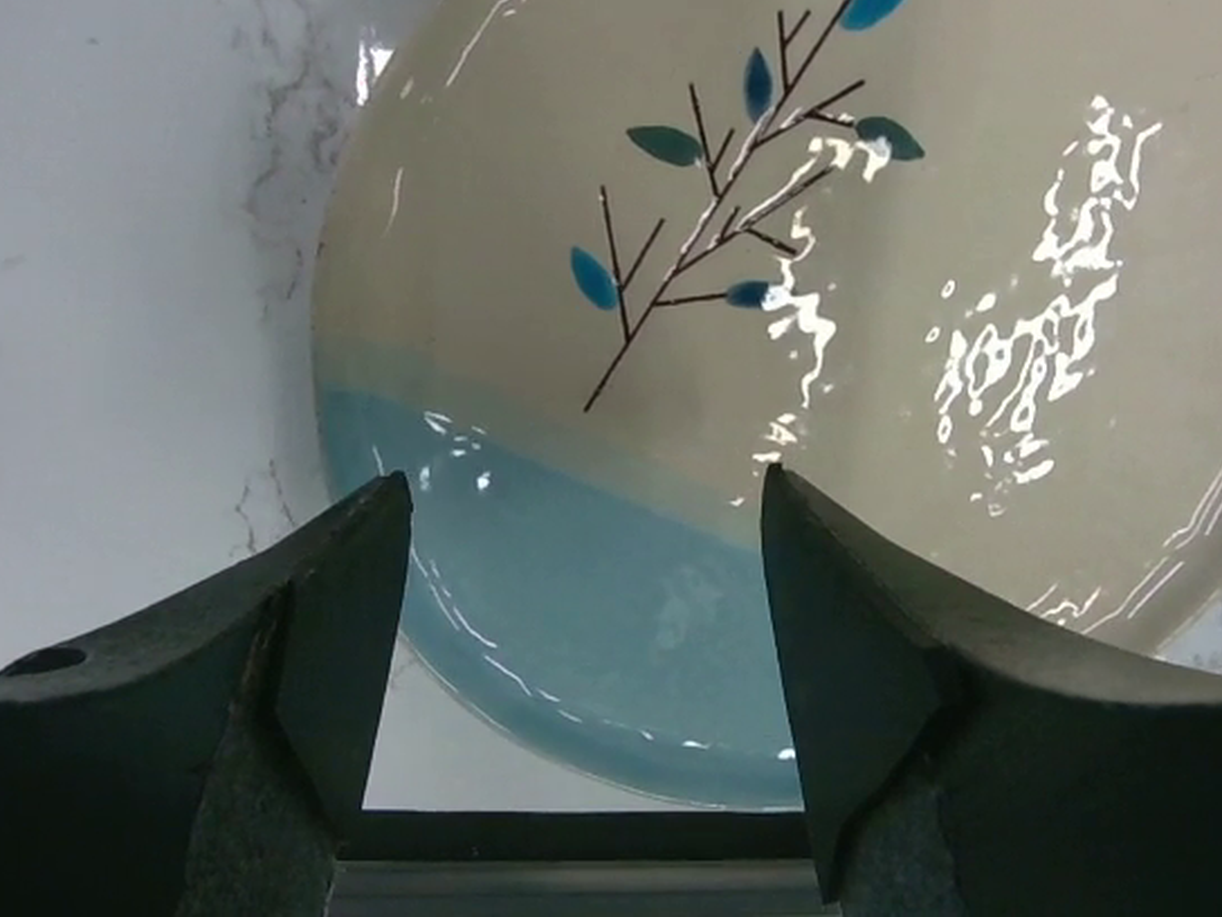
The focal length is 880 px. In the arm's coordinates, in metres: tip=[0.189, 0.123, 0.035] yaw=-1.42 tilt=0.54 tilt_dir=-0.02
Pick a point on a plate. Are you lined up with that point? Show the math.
Plate: pixel (865, 162)
Going straight down, the gripper lands at: (569, 426)
Offset right in the image ~ 0.056 m
Offset up in the image ~ 0.051 m
Image right, in the arm's axes = (cos(yaw), sin(yaw)) = (cos(-1.42), sin(-1.42)) = (0.150, -0.989)
Image up, in the arm's axes = (-sin(yaw), cos(yaw)) = (0.989, 0.150)
Move = offset right * image right + offset up * image up = 0.056 * (0.150, -0.989) + 0.051 * (0.989, 0.150) = (0.059, -0.048) m
Target = tip + move = (0.189, 0.123) + (0.059, -0.048) = (0.248, 0.075) m
Length of the move = sqrt(0.059**2 + (-0.048)**2) = 0.076 m
Lined up (within 0.02 m)? 0.076 >= 0.02, so no
